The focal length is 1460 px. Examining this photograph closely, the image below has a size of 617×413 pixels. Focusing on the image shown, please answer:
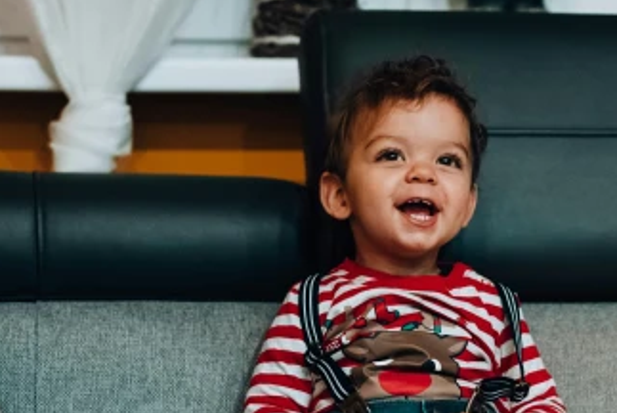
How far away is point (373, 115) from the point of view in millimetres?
1825

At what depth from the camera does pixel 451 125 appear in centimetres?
181

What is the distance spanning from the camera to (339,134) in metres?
1.86

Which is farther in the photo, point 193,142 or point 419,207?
point 193,142

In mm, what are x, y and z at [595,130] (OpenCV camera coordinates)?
(391, -103, 1970)

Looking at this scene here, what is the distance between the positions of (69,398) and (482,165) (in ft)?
2.00

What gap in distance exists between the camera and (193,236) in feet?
6.20

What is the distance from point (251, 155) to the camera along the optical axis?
2.55 metres

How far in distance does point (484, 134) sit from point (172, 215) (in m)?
0.42

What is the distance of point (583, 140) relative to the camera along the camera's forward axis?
196 centimetres

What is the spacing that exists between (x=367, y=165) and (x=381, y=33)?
238 mm

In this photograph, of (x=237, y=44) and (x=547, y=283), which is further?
(x=237, y=44)

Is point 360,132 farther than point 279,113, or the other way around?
point 279,113

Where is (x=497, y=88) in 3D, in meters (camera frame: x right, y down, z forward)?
(0.26, -0.16, 1.96)

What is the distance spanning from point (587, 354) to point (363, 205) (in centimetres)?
36

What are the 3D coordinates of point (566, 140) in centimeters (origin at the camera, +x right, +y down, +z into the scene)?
(35, -9, 196)

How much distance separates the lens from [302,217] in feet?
6.34

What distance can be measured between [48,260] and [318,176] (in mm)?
365

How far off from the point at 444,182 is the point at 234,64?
73 centimetres

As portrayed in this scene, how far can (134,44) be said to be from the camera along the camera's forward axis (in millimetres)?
2357

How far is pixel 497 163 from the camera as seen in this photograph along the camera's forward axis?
194 centimetres
